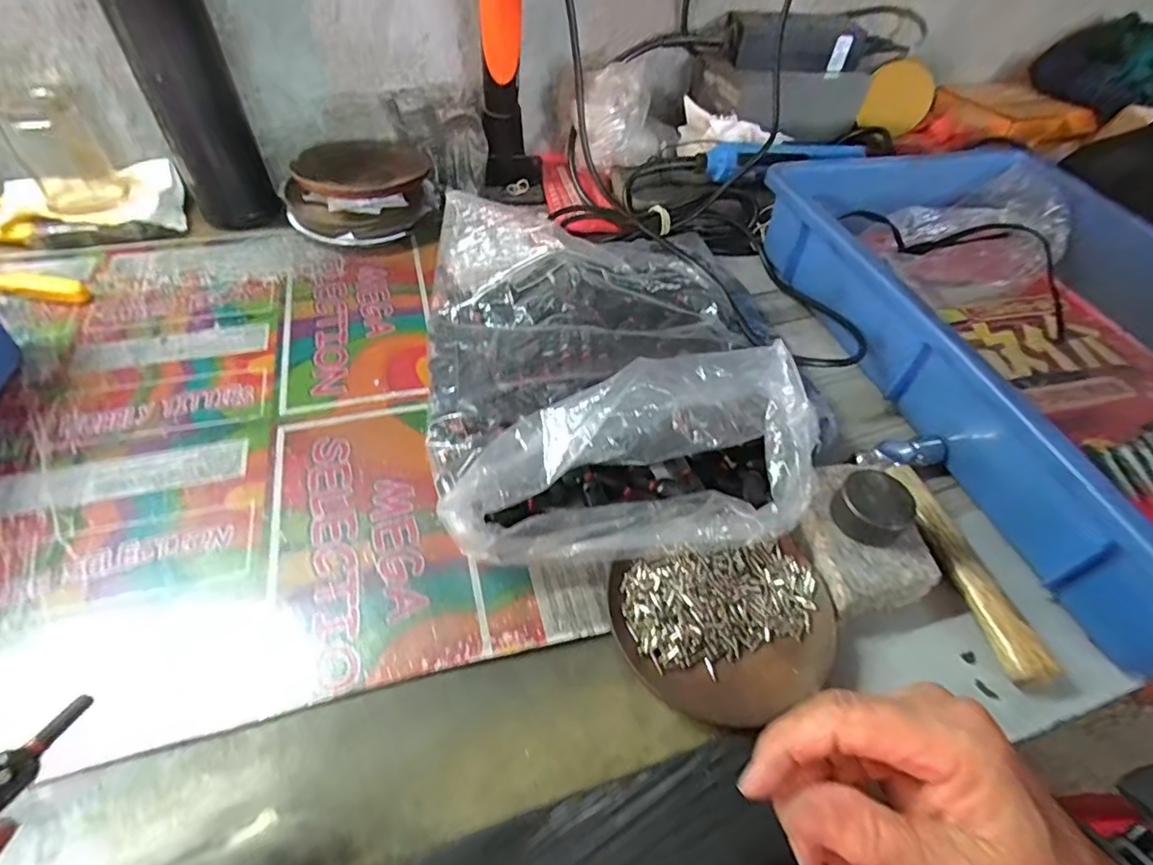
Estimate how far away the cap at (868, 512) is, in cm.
31.0
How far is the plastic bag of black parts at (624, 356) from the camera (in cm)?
38.0
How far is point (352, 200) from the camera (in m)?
0.495
